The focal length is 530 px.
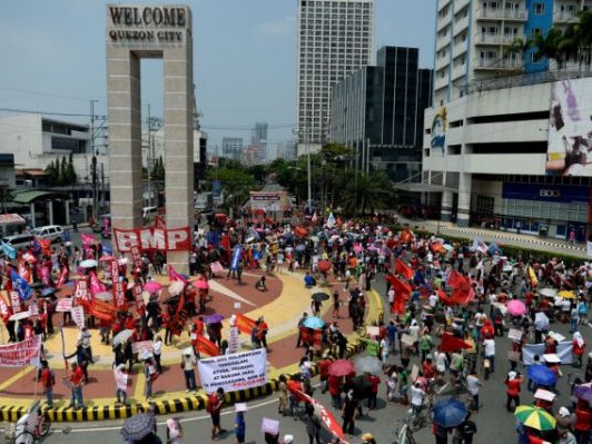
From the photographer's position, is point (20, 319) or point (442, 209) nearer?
point (20, 319)

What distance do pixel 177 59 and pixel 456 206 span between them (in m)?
43.0

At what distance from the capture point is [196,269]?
33.6 m

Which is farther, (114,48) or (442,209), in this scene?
(442,209)

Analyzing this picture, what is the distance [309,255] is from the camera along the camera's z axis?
124ft

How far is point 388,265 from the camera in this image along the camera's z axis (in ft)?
124

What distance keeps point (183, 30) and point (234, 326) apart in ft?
69.2

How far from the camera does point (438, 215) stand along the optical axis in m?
64.9

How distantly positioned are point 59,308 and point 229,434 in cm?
1060

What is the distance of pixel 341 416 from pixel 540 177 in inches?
1836

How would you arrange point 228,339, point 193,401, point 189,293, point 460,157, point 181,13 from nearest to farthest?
1. point 193,401
2. point 228,339
3. point 189,293
4. point 181,13
5. point 460,157

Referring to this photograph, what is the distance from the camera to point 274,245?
37.6 metres

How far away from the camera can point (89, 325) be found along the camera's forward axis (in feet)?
76.6

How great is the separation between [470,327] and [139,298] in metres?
14.5

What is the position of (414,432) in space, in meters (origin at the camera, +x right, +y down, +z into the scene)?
(3.38, 6.00, 15.12)

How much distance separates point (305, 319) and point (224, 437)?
644 centimetres

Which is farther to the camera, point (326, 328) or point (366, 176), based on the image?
point (366, 176)

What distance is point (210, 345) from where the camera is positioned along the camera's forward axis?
18062 mm

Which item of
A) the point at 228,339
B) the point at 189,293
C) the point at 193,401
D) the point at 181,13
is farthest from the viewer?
the point at 181,13

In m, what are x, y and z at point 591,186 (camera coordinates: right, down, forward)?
(28.13, -3.39, 50.47)

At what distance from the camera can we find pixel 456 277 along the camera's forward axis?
24609mm

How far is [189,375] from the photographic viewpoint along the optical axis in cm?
1700

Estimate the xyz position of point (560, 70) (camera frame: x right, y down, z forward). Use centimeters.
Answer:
(2540, -1454, 5094)
